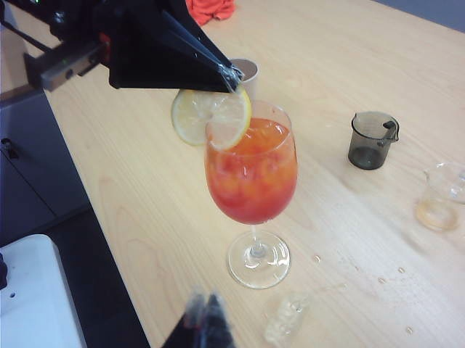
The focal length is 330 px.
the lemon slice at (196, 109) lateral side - left
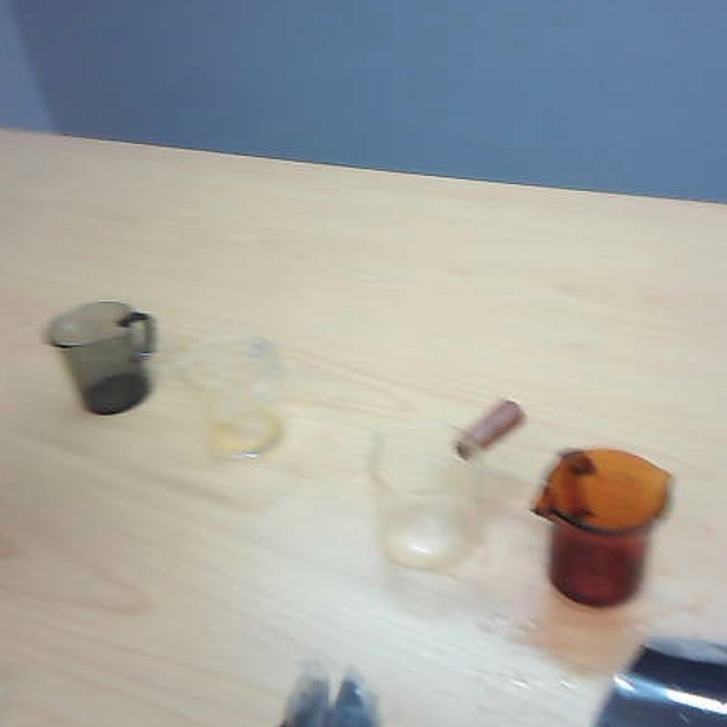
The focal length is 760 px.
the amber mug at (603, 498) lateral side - right
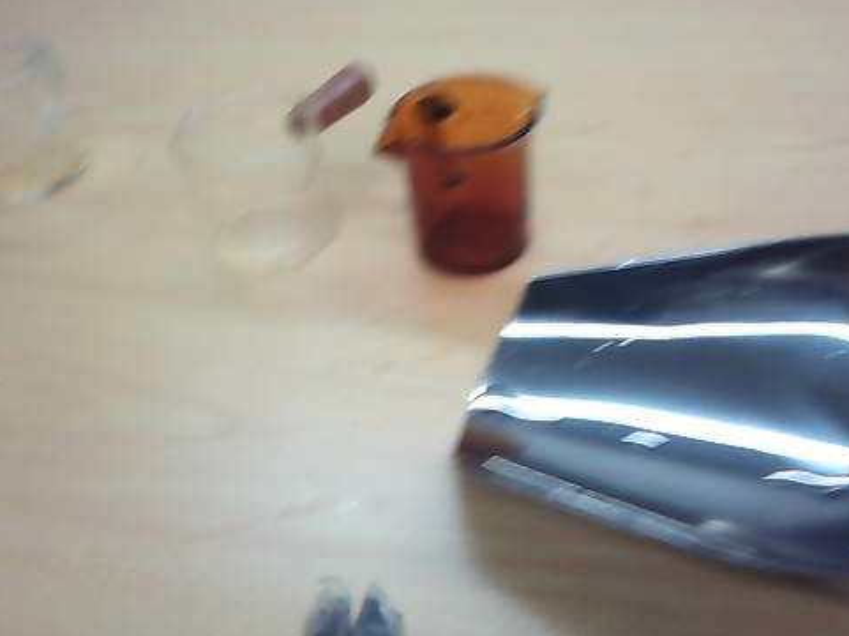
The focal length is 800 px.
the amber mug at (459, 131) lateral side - right
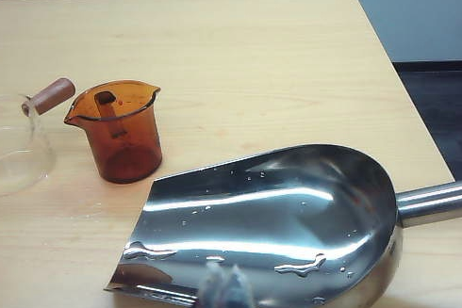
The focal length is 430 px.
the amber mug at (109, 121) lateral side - left
